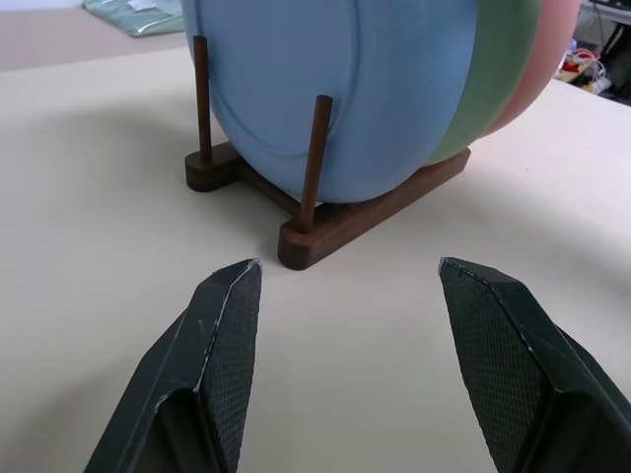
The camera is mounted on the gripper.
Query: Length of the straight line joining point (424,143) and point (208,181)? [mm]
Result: 150 mm
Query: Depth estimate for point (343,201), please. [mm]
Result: 228 mm
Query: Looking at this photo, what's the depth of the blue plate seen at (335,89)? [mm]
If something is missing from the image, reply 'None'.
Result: 174 mm
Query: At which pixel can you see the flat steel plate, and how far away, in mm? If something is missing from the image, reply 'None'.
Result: None
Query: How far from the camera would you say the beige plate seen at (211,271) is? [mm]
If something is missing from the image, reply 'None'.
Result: None
